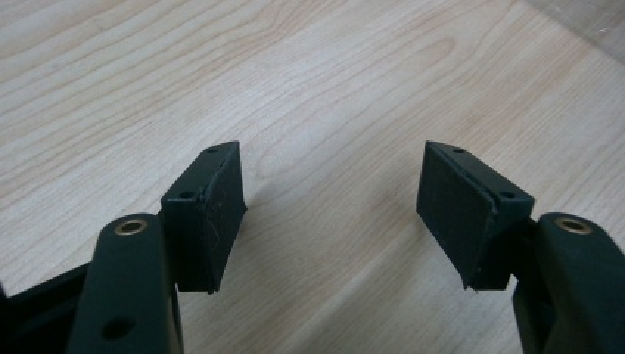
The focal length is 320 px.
- the spot at <538, 323> camera depth (mm): 60
- depth of the spot at <465, 309> (mm): 96
- range to the spot at <353, 22> (mm): 144
- dist the spot at <353, 22> to the spot at <543, 288> (mm): 126
- sensor-to-spot at <503, 283> distance (mm): 72
